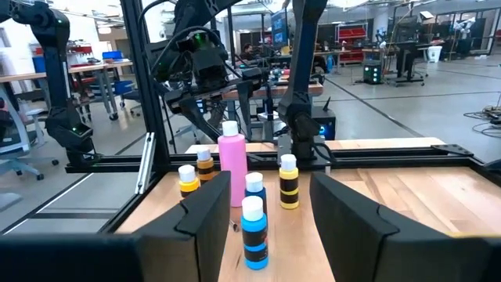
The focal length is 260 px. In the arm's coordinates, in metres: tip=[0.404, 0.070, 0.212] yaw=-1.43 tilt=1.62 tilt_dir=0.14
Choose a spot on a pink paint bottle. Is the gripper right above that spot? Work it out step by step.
Pink paint bottle: at (232, 153)
Spot straight below the gripper: below the picture
Gap right in the picture ≈ -0.052 m
Gap up in the picture ≈ 0.324 m
Picture right, in the arm's axes = (cos(yaw), sin(yaw)) = (cos(-1.43), sin(-1.43)) = (0.140, -0.990)
Picture up, in the arm's axes = (-sin(yaw), cos(yaw)) = (0.990, 0.140)
Move = gap right × picture right + gap up × picture up = -0.052 × (0.140, -0.990) + 0.324 × (0.990, 0.140) = (0.313, 0.097) m
New position = tip + move = (0.404, 0.070) + (0.313, 0.097) = (0.717, 0.167) m
Distance to move = √(0.313² + 0.097²) = 0.328 m
Lined up (within 0.02 m)? 0.328 ≥ 0.02, so no
